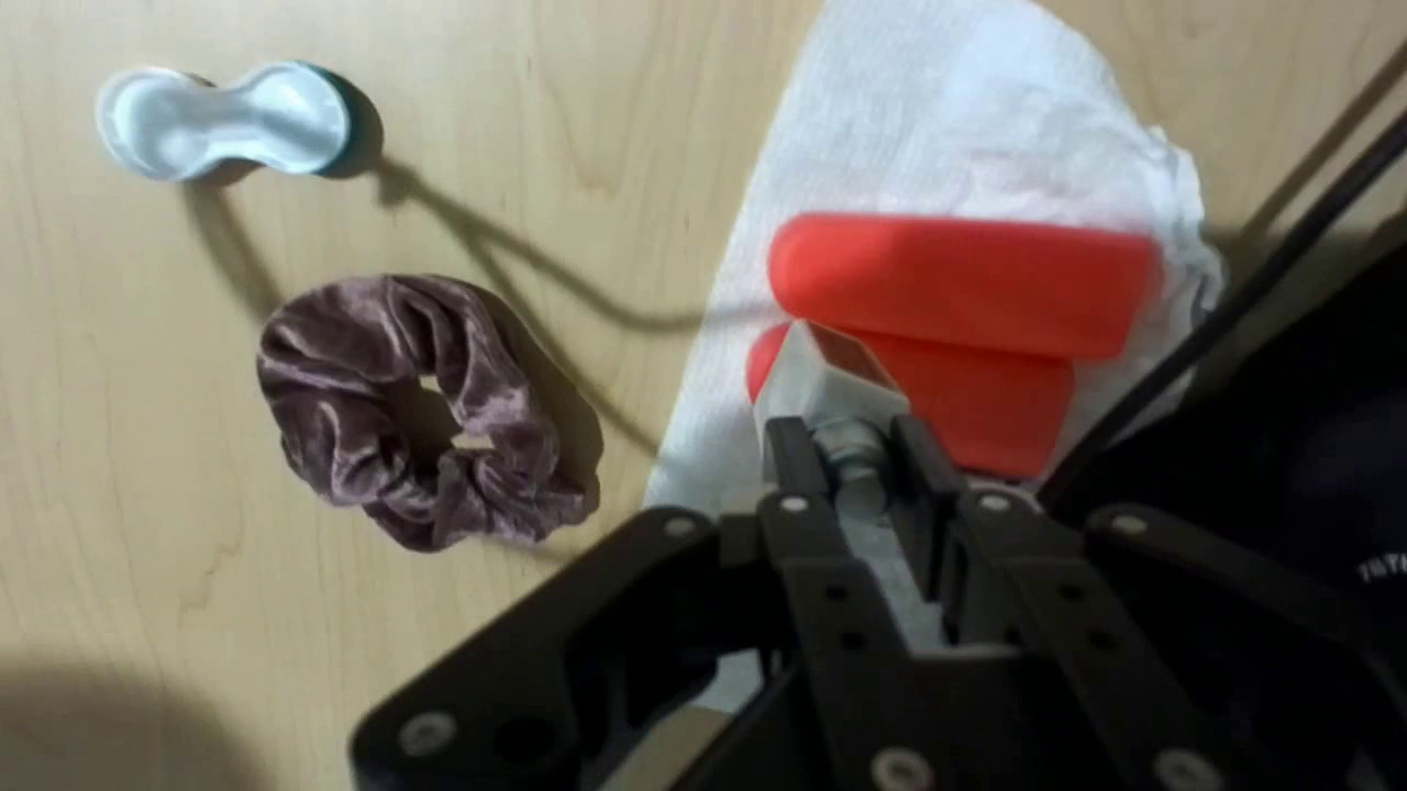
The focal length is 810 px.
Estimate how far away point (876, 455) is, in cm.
16.0
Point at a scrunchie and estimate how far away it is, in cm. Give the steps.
Location: (368, 333)
Opposite edges: (349, 280), (462, 537)
Span in the image = √((462 − 349)² + (537 − 280)²) = 281 px
Actual span ≈ 8.7 cm
Depth = focal length × actual span ÷ span in the image = 810 × 8.7 ÷ 281 = 25.1 cm
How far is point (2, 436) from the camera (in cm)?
26.5
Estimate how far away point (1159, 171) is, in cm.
23.9
